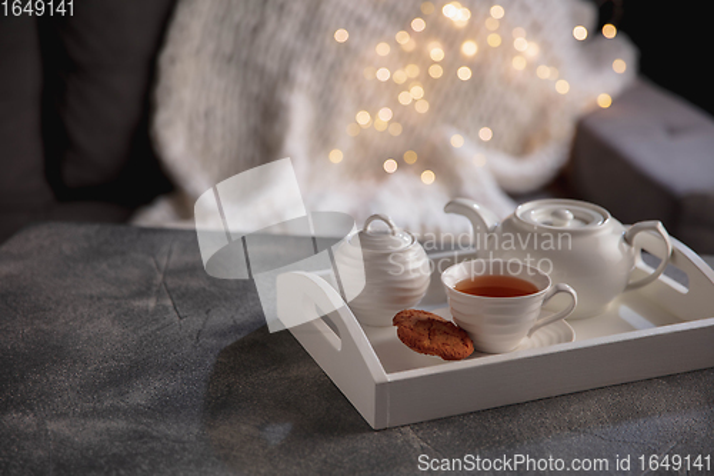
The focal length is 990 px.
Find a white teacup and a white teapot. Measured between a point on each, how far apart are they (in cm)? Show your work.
White teacup: pixel (501, 310), depth ≈ 87.1 cm
White teapot: pixel (564, 245), depth ≈ 95.0 cm
Difference in the image plane ≈ 9.2 cm
Depth difference = 95.0 - 87.1 = 7.9 cm
Total distance = √(difference in the image plane² + depth difference²) = √(9.2² + 7.9²) = 12.1 cm
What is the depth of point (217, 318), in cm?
101.7
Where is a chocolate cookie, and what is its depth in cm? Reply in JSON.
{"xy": [431, 335], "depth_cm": 88.2}
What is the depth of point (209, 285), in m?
1.085
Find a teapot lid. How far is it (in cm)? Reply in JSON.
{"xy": [563, 215], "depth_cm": 96.8}
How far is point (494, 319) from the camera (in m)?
0.874
